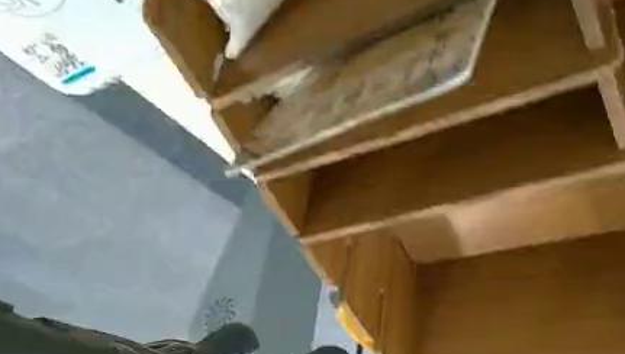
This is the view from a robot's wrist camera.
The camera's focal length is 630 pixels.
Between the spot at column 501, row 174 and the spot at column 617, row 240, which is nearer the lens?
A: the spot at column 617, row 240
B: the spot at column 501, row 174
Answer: B: the spot at column 501, row 174
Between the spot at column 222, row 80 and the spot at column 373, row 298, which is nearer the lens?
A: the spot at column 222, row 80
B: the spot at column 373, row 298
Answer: A: the spot at column 222, row 80
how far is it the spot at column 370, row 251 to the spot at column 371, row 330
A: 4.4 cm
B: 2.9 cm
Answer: B: 2.9 cm
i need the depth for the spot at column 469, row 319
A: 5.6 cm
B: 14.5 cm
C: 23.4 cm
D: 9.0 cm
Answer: C: 23.4 cm
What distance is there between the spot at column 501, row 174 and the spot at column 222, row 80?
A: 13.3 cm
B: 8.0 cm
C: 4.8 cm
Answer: B: 8.0 cm
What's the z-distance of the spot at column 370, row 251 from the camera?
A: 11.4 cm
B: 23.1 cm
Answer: B: 23.1 cm
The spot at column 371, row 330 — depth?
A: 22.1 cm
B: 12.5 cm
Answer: A: 22.1 cm
